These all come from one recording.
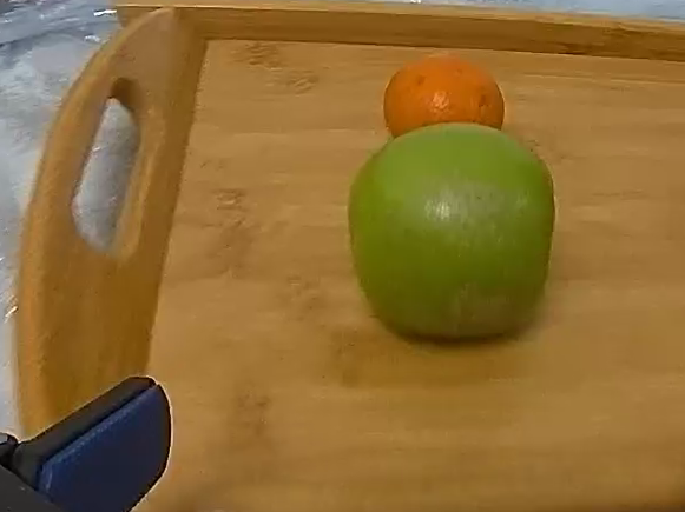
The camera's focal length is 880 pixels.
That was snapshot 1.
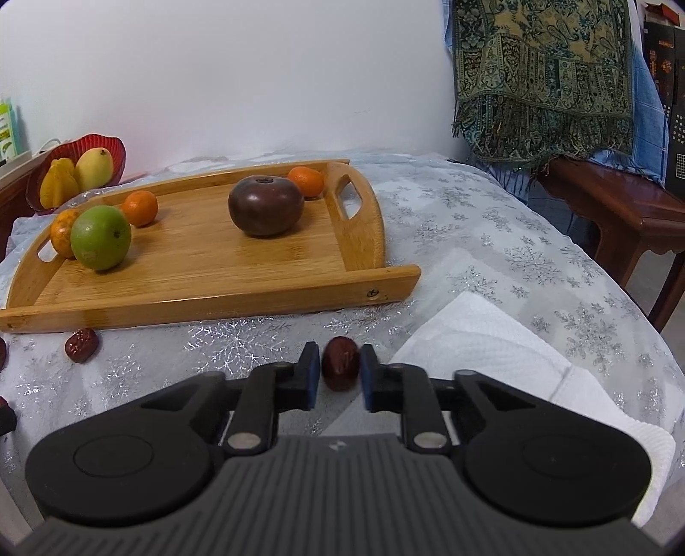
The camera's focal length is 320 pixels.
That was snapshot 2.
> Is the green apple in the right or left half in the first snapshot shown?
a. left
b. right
b.
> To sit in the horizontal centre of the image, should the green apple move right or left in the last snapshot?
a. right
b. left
a.
